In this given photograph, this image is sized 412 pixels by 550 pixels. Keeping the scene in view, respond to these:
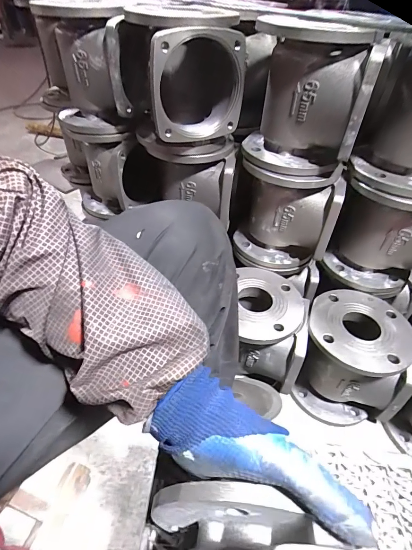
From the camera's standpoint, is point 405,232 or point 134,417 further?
point 405,232

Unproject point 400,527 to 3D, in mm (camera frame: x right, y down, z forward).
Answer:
(215, 280, 360)

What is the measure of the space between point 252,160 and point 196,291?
1.097ft

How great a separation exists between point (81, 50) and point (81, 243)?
47.3 centimetres

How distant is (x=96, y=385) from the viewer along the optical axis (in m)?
0.24

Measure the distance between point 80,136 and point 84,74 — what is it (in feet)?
0.37

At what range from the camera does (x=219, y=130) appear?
55.5cm

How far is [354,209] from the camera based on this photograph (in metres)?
0.65

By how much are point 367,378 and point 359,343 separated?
71mm

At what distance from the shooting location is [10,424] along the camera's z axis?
256 millimetres

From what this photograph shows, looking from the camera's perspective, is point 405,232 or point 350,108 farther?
point 405,232

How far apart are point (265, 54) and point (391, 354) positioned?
0.57m

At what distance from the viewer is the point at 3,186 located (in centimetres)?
21.7

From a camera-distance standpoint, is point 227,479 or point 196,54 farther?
point 196,54

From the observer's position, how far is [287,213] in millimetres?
596

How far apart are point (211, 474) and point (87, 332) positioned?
131 mm

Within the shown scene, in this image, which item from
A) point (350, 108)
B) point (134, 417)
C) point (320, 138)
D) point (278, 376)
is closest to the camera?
point (134, 417)

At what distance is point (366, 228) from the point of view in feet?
2.01

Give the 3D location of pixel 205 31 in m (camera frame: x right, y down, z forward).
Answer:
(-0.001, -0.335, 0.447)

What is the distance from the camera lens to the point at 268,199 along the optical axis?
61.8 cm

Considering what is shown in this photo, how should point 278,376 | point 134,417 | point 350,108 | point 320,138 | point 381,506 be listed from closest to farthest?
point 134,417
point 381,506
point 350,108
point 320,138
point 278,376

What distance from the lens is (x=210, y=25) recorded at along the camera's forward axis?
0.44m

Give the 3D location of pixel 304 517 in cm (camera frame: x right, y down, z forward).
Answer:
(6.6, 16.0, 21.5)
